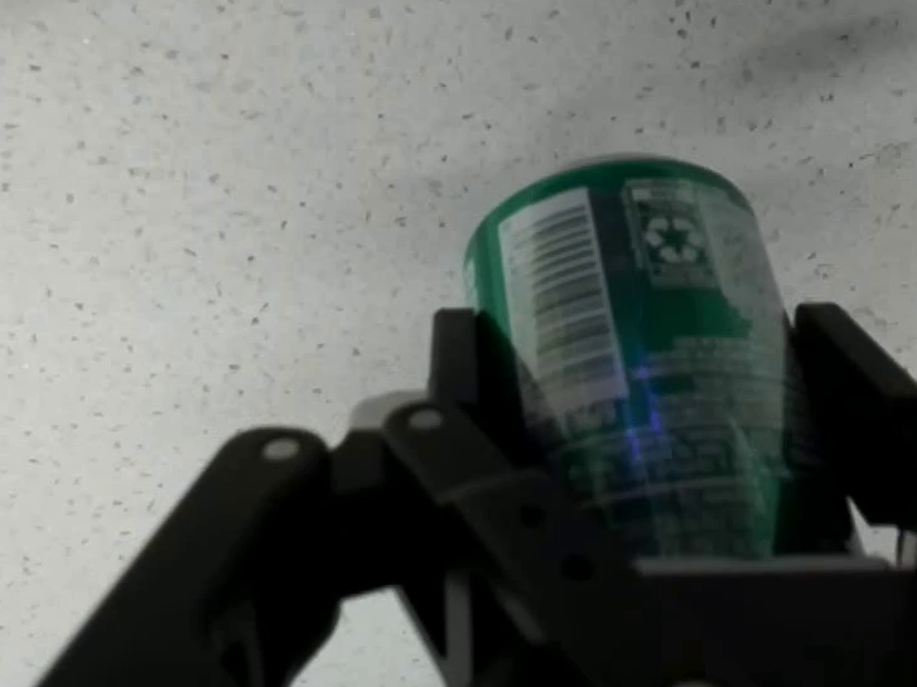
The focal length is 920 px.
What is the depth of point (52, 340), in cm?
28.3
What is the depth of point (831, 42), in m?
0.25
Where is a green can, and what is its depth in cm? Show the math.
Location: (650, 357)
Edges: (525, 407), (786, 329)
Apparent span = sqrt((786 - 525)^2 + (407 - 329)^2) = 272 px
Physical span: about 4.3 cm
Distance = focal length * physical span / apparent span = 920 * 4.3 / 272 = 14.5 cm
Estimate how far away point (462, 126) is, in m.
0.25
